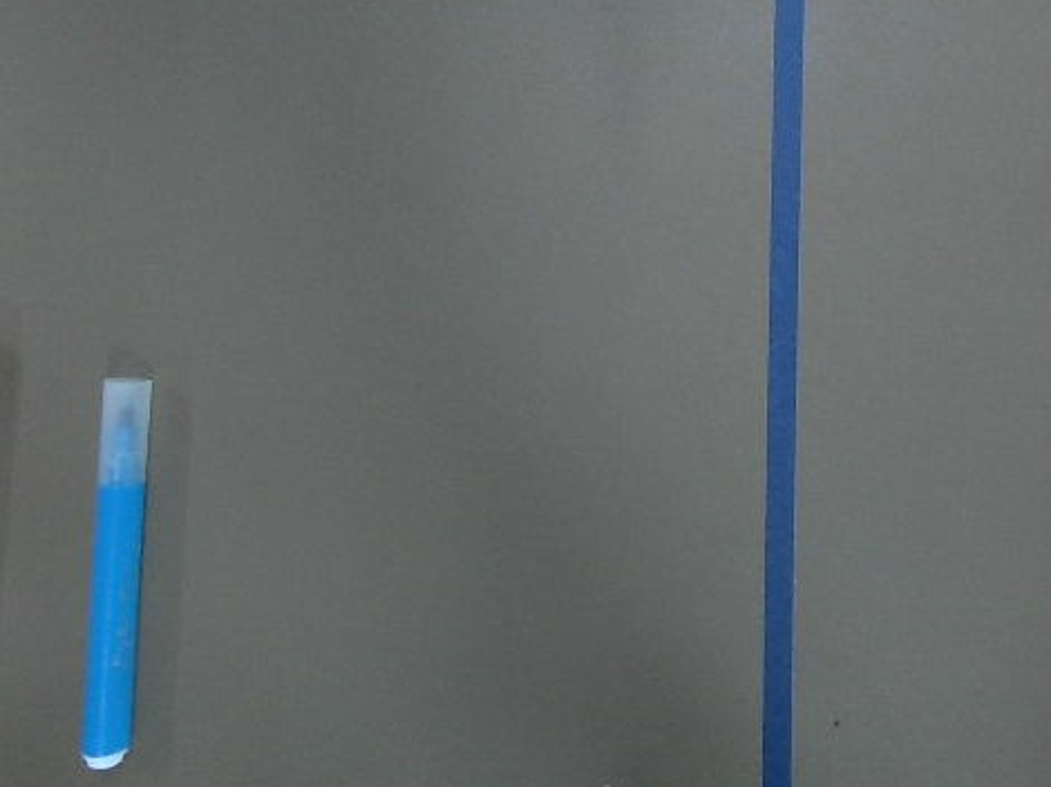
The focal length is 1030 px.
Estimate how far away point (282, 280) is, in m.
0.36
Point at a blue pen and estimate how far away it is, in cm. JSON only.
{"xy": [124, 394], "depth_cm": 34.9}
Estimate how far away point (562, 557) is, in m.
0.36
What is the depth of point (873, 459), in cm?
36.1
